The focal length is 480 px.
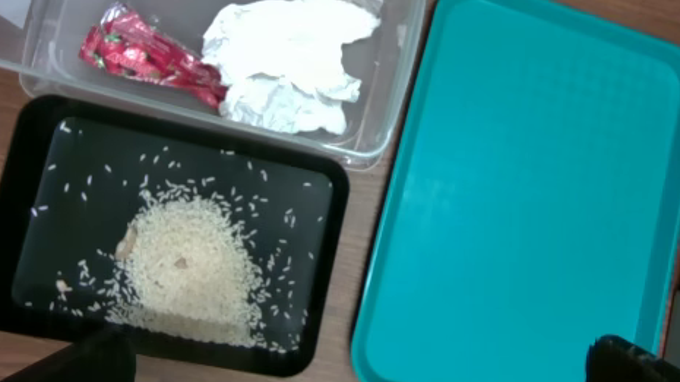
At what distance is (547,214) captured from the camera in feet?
1.54

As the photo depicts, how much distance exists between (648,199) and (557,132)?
0.403ft

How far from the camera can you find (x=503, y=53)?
47.3 cm

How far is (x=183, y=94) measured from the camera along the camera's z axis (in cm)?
42.5

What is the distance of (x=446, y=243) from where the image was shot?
1.495 feet

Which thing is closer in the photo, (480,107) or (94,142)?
(94,142)

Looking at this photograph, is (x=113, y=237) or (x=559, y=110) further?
(x=559, y=110)

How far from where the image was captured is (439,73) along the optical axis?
0.46 m

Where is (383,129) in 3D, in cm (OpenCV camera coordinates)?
(3.5, -4.9, 37.7)

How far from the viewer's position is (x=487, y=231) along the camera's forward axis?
1.511ft

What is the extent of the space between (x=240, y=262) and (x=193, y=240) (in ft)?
0.15

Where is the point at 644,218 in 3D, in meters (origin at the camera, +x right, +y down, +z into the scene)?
(0.319, 0.029, 0.480)

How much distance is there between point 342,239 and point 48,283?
0.834ft

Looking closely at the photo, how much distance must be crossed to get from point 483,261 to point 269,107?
0.816ft

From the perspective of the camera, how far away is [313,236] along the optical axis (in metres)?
0.44

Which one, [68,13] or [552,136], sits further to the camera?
[552,136]

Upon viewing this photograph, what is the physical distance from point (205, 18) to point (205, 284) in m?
0.24

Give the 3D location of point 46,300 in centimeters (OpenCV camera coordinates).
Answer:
(-24.9, 9.3, 41.3)

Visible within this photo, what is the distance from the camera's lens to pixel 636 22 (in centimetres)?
49.5

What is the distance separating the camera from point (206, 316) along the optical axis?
0.42 metres

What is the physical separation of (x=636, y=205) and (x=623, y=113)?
98 millimetres
